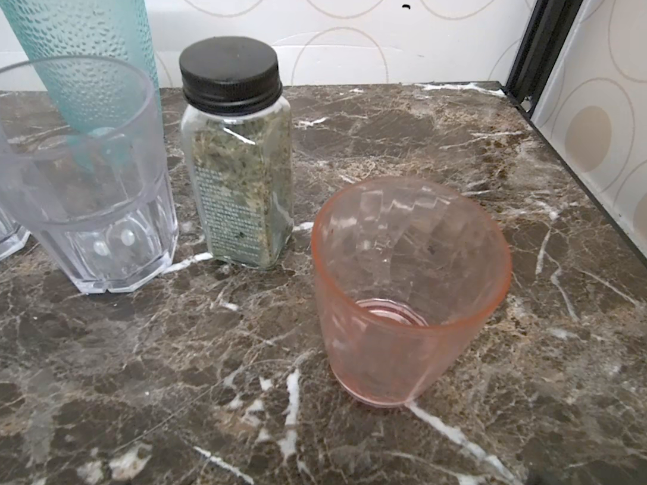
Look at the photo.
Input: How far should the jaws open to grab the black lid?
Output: About 0.040 metres.
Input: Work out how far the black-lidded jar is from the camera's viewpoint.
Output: About 0.170 metres.
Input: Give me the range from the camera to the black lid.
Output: About 0.167 metres.
